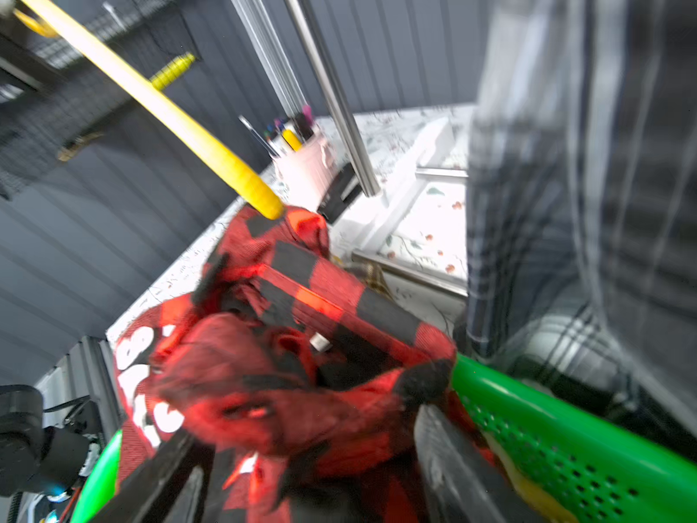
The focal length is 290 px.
For this image, is pixel 609,439 less than 6 centimetres away from the camera?
Nope.

From the camera, how far is pixel 158,27? Round it. Spell it out.
Fifty-four centimetres.

Okay, how far behind pixel 28,399 does pixel 42,185 sit? Round it. Spell it out.
Seventeen centimetres.

Out of pixel 448,132 and pixel 99,255, which is closer in?
Pixel 448,132.

